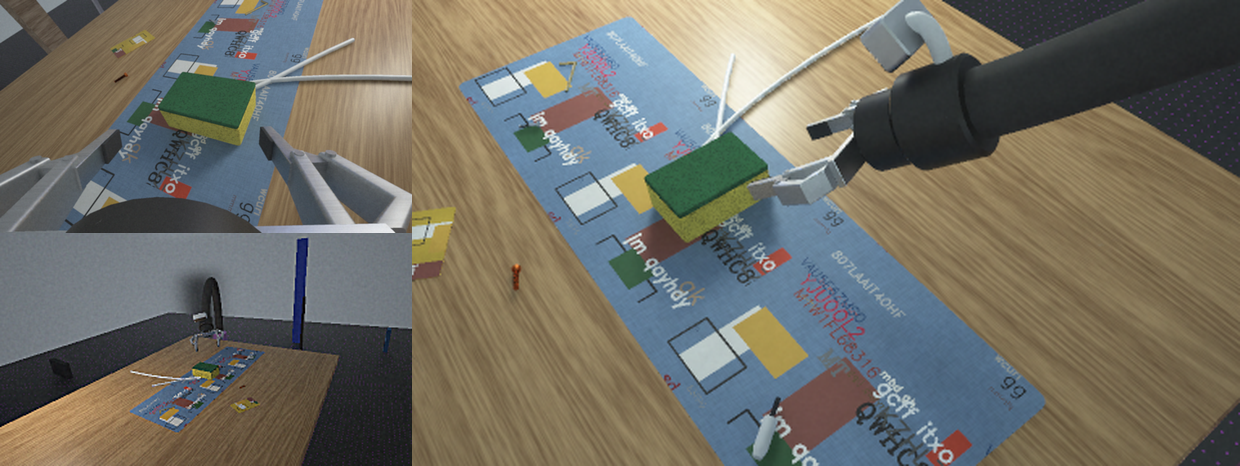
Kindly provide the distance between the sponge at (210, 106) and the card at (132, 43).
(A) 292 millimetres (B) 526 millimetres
A

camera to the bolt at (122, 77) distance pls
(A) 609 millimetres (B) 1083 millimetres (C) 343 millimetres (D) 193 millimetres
C

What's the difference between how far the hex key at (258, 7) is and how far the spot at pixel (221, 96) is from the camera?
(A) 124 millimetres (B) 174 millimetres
B

